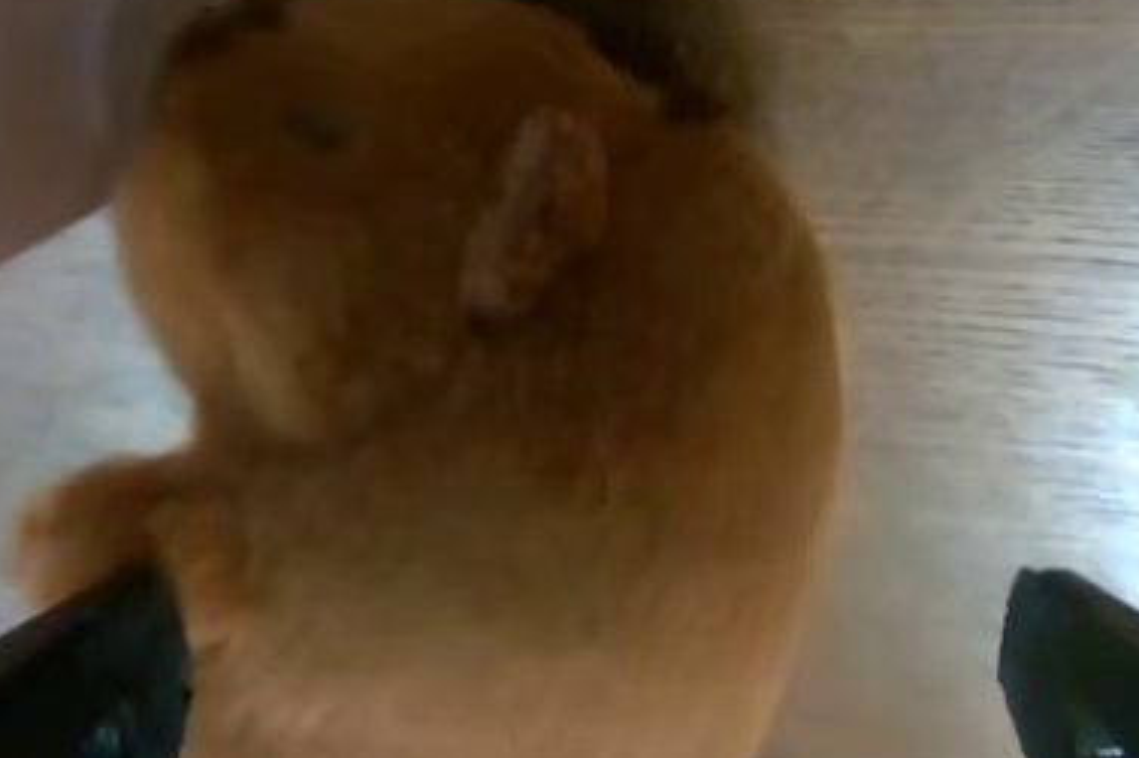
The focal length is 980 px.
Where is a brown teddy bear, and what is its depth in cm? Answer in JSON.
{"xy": [478, 273], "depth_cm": 9.5}
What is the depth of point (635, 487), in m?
0.095
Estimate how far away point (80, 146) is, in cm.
11.3
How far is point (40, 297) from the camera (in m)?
0.183
